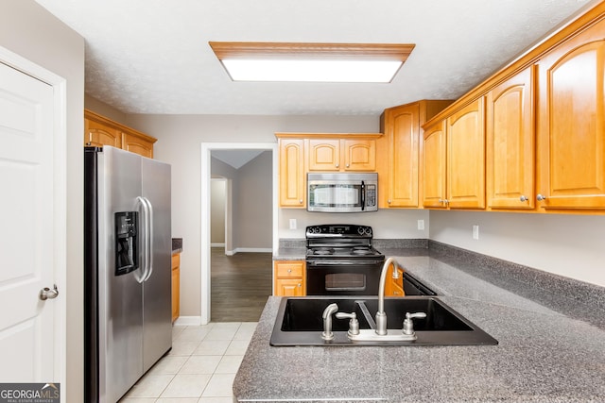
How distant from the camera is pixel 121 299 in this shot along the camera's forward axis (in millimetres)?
2025

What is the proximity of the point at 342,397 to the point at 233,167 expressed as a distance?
297 inches

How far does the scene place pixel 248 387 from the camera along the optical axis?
820 mm

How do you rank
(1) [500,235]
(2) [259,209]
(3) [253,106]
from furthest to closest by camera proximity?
(2) [259,209], (3) [253,106], (1) [500,235]

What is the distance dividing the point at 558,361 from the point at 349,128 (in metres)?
2.86

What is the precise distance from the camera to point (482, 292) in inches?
72.3

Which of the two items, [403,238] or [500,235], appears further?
[403,238]

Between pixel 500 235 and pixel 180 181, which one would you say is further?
pixel 180 181

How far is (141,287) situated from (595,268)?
274 cm

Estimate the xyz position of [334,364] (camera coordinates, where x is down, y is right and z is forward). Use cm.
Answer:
(51, 10, 92)

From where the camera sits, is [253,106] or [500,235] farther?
[253,106]

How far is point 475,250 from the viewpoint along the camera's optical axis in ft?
8.02

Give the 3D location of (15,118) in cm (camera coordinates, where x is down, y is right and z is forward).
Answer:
(-40, -137, 143)

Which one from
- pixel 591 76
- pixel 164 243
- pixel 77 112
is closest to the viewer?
pixel 591 76

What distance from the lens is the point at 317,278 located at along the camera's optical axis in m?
2.86

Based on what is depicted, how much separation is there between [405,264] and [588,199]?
163 cm

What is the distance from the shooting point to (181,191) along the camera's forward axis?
11.4ft

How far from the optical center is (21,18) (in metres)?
1.44

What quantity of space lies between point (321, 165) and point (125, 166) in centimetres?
182

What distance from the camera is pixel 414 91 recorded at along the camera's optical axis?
105 inches

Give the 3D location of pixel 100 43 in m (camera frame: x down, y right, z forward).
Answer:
(-1.00, -1.28, 1.89)

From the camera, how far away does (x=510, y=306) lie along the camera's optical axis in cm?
156

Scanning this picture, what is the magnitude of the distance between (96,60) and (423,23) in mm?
2174
